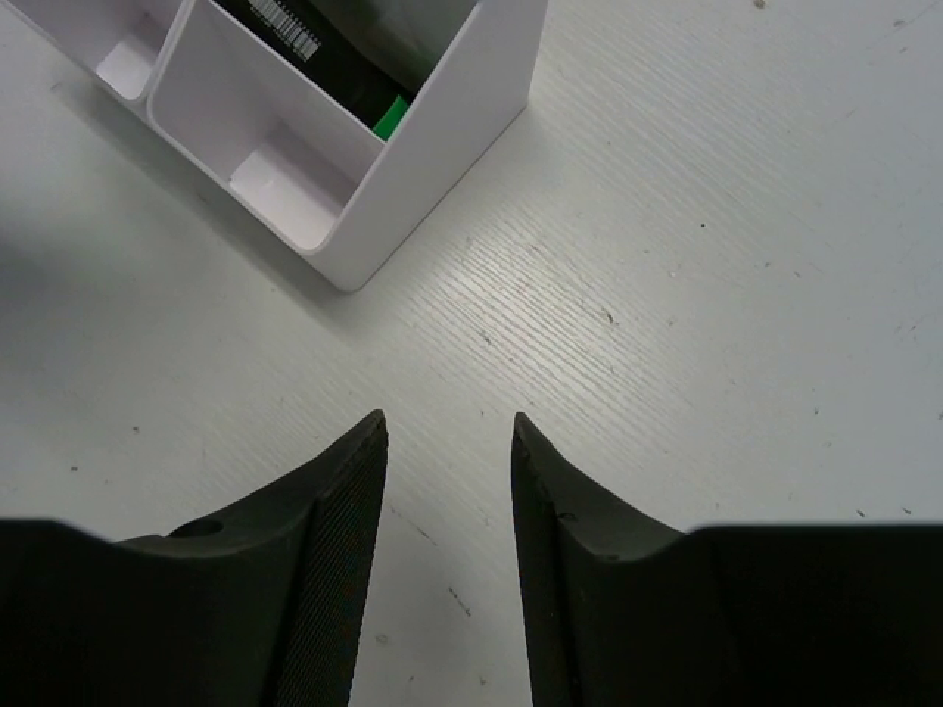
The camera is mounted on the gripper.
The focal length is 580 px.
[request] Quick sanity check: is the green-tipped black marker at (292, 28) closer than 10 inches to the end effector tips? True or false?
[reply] True.
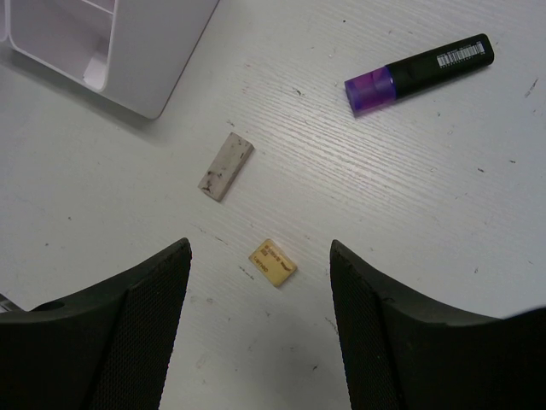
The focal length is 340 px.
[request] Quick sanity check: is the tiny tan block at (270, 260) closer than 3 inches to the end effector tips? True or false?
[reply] False.
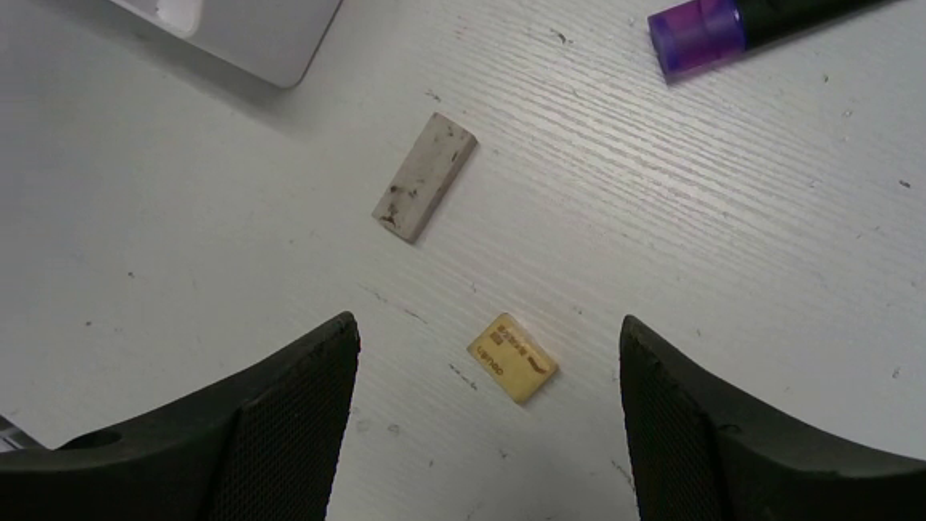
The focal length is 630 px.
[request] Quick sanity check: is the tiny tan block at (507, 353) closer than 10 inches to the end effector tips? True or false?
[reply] True.
